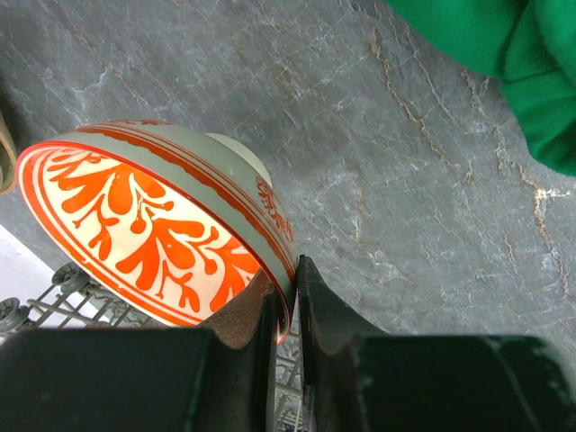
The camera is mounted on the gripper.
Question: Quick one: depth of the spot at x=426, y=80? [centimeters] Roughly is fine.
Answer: 13 cm

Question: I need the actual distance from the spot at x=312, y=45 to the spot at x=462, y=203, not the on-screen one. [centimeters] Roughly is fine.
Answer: 10 cm

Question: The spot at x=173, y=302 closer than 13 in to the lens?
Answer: Yes

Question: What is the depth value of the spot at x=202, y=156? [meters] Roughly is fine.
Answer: 0.11 m

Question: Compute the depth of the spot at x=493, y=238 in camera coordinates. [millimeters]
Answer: 167 mm

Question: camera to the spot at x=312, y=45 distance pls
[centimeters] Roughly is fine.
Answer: 14 cm

